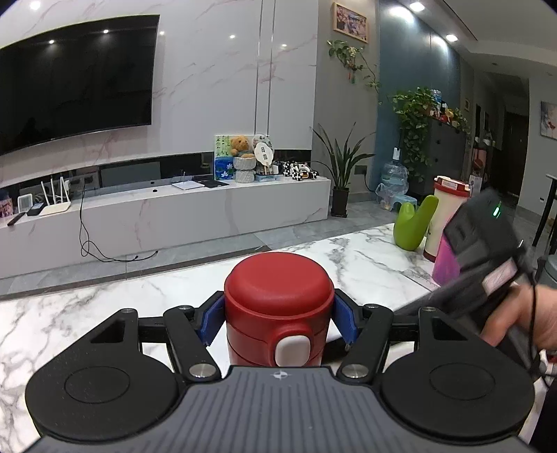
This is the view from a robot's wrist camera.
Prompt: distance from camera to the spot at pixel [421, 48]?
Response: 2130 mm

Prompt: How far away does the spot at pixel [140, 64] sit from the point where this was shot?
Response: 1062 mm

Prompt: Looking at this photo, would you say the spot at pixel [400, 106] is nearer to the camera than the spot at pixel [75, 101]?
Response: No

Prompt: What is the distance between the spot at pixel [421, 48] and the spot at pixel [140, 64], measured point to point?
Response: 2921 mm

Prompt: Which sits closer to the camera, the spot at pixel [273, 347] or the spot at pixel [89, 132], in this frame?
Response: The spot at pixel [273, 347]

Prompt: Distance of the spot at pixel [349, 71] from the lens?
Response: 1874 mm

